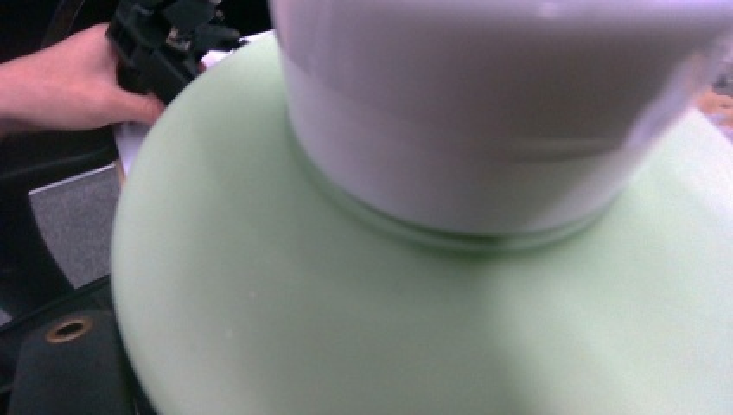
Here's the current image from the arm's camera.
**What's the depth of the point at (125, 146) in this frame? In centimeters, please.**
31.8 cm

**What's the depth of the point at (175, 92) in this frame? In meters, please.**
0.266 m

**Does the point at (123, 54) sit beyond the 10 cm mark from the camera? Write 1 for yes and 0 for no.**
1

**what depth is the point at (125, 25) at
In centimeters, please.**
25.2 cm

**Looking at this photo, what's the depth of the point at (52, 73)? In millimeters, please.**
269 mm

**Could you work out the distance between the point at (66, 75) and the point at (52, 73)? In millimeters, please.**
9 mm

